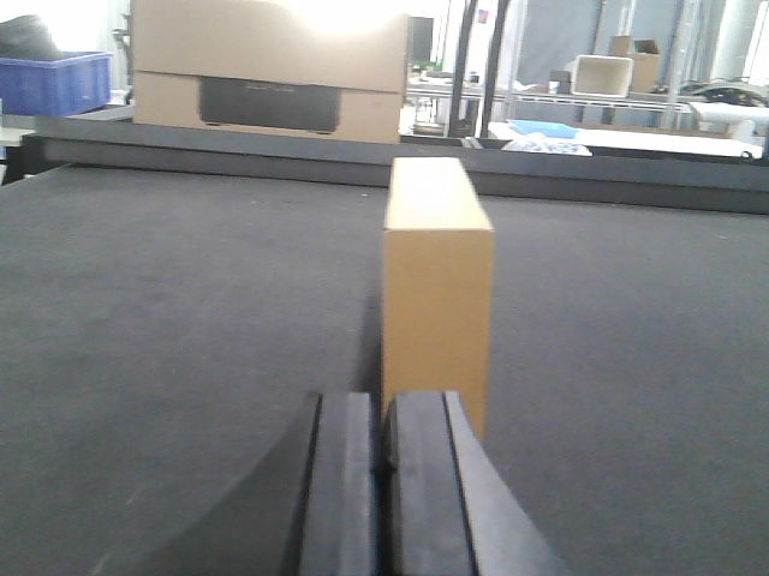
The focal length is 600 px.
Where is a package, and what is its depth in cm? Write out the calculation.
Pixel: (439, 294)
Edges: (382, 292), (491, 297)
Size in pixels = √((491 - 382)² + (297 - 292)²) = 109 px
Physical size ≈ 5.4 cm
Distance from the camera = focal length × physical size / size in pixels = 600 × 5.4 / 109 = 29.7 cm
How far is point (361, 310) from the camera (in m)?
0.561
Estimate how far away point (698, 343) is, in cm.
54.2
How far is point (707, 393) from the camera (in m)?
0.461
